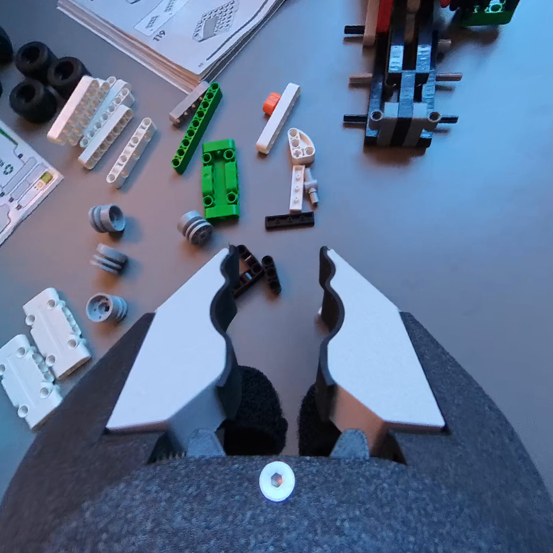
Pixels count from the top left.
**Question:** Work out how much farther the surface at column 460, row 38 lies from the camera than the surface at column 111, row 354 does. Use a full sentence.
**Answer:** Along the depth axis, the surface at column 460, row 38 lies beyond the surface at column 111, row 354 by 12.0 centimeters.

**Question:** closer one? the surface at column 339, row 467 / the surface at column 268, row 55
Use a full sentence.
**Answer:** Depth-wise, of the surface at column 339, row 467 and the surface at column 268, row 55, the nearer is the surface at column 339, row 467.

**Question:** Of the surface at column 412, row 398 and the surface at column 473, row 189, which lies nearer to the camera? Use a full sentence.
**Answer:** Depth-wise, of the surface at column 412, row 398 and the surface at column 473, row 189, the nearer is the surface at column 412, row 398.

**Question:** How far is the surface at column 414, row 332 from where the picture was taken? Use a full sentence.
**Answer:** The estimated depth of the surface at column 414, row 332 from the camera is 8.6 centimeters.

**Question:** So how far is the surface at column 412, row 398 from the surface at column 339, row 467? Use a full sentence.
**Answer:** From the surface at column 412, row 398 to the surface at column 339, row 467 it is 2.7 centimeters.

